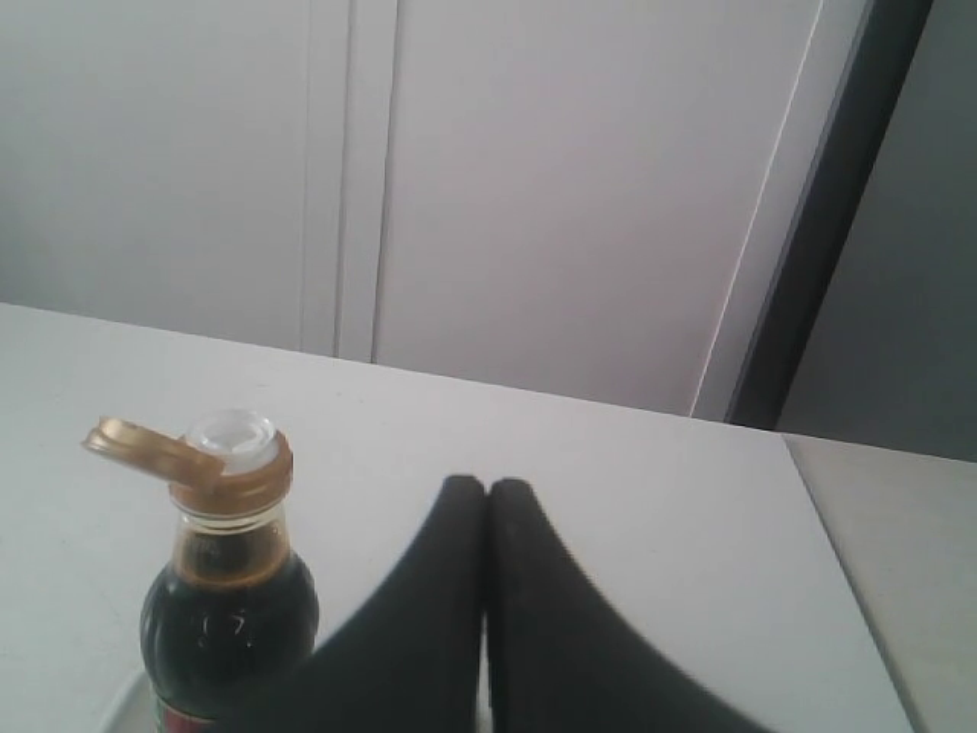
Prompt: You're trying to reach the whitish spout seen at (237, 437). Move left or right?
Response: Easy: left.

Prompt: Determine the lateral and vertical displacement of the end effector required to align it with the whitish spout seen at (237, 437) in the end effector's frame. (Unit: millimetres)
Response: It's 84 millimetres left and 53 millimetres down.

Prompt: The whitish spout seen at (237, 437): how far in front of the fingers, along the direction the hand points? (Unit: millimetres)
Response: Approximately 132 millimetres.

